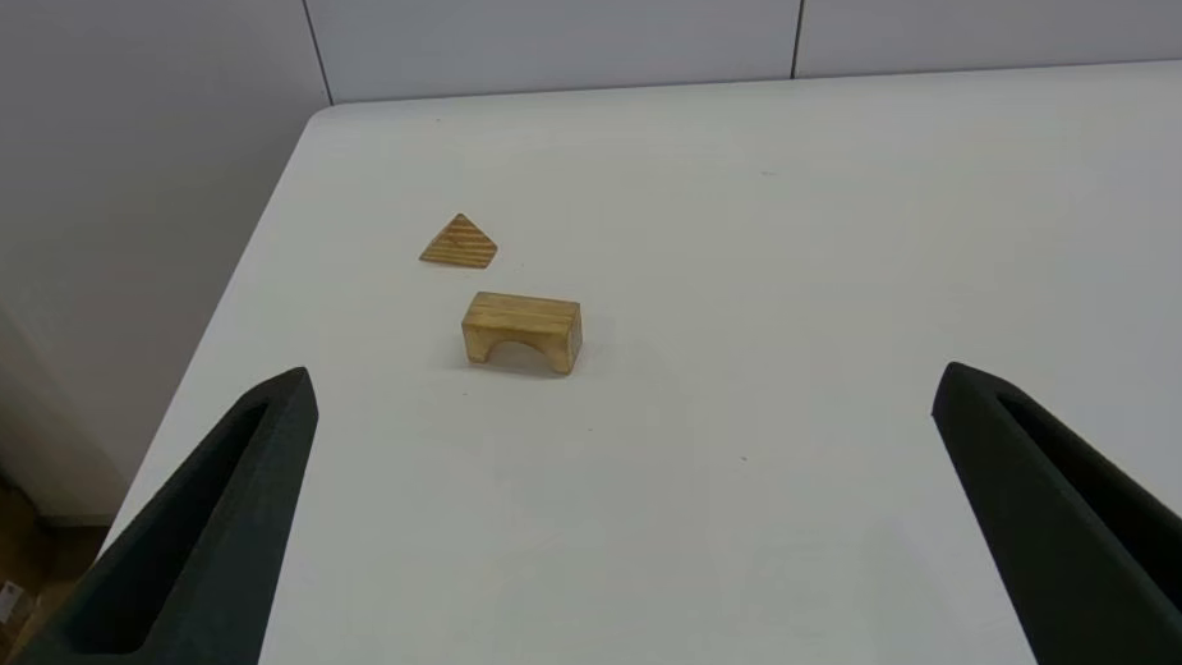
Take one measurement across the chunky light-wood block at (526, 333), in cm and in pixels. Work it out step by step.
True span ≈ 6.5 cm
Edges: (463, 326), (580, 339)
Span in the image = √((580 − 463)² + (339 − 326)²) = 118 px
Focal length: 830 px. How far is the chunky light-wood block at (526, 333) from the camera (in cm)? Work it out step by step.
Depth = focal length × true span ÷ span in the image = 830 × 6.5 ÷ 118 = 45.7 cm
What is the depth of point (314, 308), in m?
0.520
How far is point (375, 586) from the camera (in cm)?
37.5
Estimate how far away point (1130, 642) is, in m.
0.082
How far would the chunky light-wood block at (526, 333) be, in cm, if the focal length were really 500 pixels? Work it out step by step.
Depth = focal length × true span ÷ span in the image = 500 × 6.5 ÷ 118 = 27.5 cm
